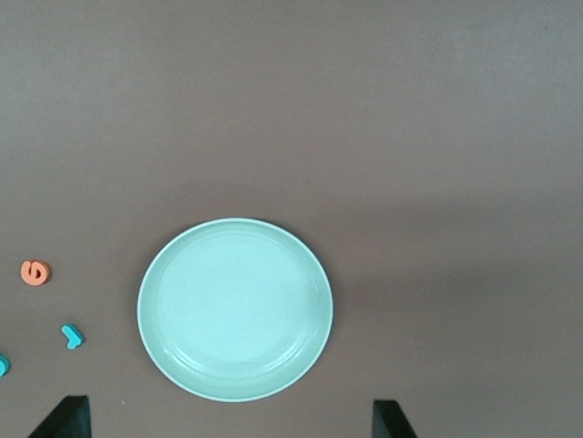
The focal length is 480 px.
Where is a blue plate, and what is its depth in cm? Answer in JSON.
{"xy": [235, 306], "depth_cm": 50.9}
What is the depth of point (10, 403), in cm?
52.2
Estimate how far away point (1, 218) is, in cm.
47.8
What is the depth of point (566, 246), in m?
0.517
